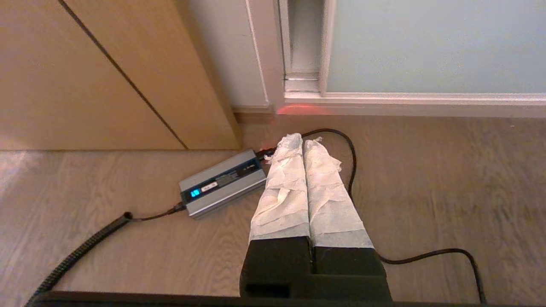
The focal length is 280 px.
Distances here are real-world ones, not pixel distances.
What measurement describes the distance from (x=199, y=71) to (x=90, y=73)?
0.209 metres

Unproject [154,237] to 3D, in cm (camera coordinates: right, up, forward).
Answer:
(-31.1, -21.4, 72.9)

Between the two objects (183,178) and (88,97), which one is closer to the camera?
(88,97)

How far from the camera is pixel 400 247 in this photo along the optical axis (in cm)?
66.5

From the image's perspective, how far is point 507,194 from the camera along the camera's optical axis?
0.695 meters

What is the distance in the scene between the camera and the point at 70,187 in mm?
819

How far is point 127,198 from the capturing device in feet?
2.586

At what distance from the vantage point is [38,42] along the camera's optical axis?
1.495 ft

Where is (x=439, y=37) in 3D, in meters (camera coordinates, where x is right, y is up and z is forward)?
(0.351, 0.252, 0.581)

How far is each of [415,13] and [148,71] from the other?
1.714 ft

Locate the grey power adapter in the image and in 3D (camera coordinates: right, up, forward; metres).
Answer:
(222, 182), at (-0.128, -0.067, 0.720)

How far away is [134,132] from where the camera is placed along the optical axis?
72.1cm

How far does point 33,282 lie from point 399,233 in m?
0.939

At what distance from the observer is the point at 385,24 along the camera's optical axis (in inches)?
22.26

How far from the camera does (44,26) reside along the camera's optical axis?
427 millimetres

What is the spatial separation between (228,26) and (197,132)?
0.903ft

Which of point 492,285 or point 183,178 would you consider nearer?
point 492,285
